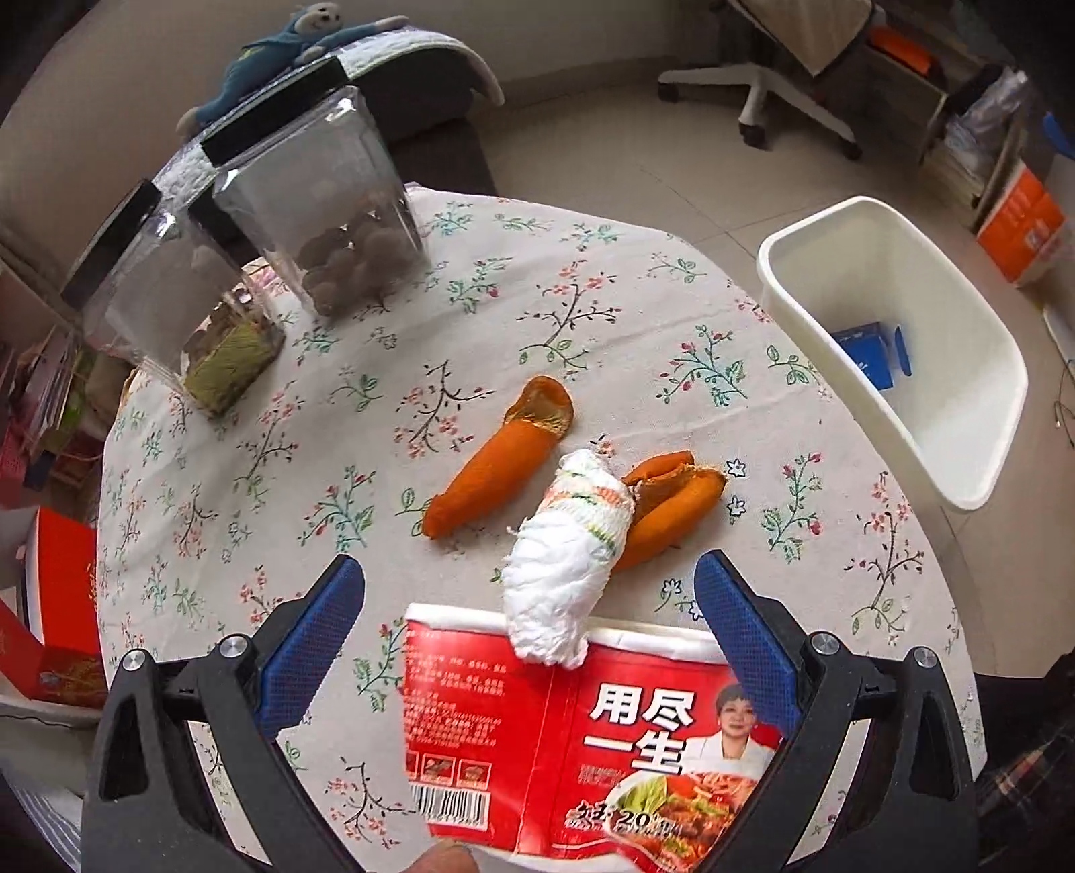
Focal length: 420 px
| the crumpled white tissue wad or the split orange peel nearer camera | crumpled white tissue wad |
| 3D distance between the split orange peel at column 672, row 501 and the crumpled white tissue wad at column 567, row 567 (inches) | 2.3 |
| the crumpled white tissue wad width across (inches) | 1.3 |
